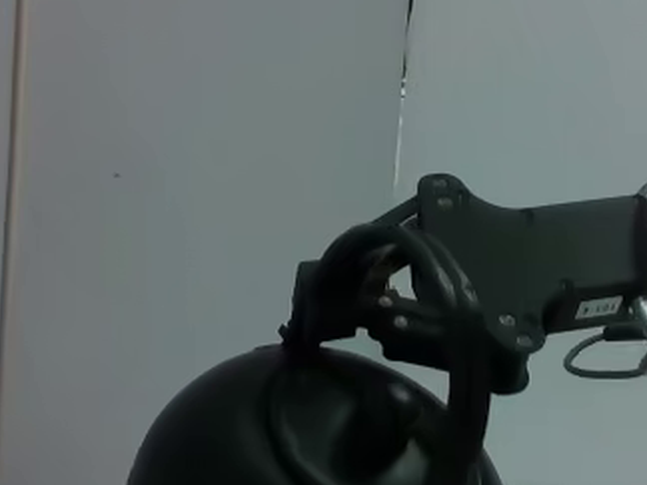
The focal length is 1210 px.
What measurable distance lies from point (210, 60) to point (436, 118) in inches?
10.25

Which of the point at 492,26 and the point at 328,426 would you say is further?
the point at 492,26

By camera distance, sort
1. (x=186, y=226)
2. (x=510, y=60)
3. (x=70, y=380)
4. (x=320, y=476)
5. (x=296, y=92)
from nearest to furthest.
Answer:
(x=320, y=476), (x=70, y=380), (x=186, y=226), (x=296, y=92), (x=510, y=60)

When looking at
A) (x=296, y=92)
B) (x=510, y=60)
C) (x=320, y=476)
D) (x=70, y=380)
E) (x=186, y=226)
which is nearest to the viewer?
(x=320, y=476)

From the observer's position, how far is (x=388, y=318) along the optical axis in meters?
0.387

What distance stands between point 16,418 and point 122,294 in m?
0.098

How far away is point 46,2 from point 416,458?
1.205 feet

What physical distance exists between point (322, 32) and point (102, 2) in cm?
22.4

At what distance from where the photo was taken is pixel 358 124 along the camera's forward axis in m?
0.906

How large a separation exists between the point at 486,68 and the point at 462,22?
42mm

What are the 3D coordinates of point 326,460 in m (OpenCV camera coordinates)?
(0.001, 0.064, 0.354)

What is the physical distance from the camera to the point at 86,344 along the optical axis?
2.205 ft

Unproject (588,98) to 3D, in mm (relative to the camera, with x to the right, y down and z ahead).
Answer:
(194, -105, 895)

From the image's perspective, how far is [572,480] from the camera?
35.50 inches

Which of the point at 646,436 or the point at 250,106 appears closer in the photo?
the point at 250,106

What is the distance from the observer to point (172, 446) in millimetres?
372

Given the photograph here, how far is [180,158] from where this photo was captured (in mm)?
728

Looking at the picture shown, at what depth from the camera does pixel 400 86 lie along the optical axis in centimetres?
96.0

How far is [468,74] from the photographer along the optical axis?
37.11 inches

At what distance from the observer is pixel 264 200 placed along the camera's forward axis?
808mm

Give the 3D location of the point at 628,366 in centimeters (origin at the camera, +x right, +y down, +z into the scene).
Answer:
(22.2, 9.1, 88.3)

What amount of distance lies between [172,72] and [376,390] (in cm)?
38.8

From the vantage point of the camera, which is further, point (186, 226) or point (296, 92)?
point (296, 92)
